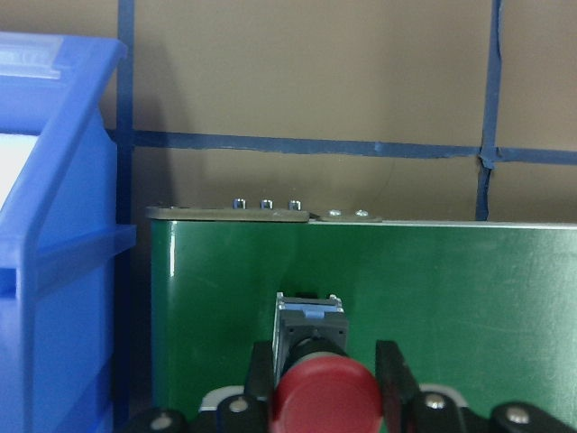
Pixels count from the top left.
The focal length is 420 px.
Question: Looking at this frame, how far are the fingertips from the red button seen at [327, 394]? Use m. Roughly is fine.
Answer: 0.04 meters from the fingertips.

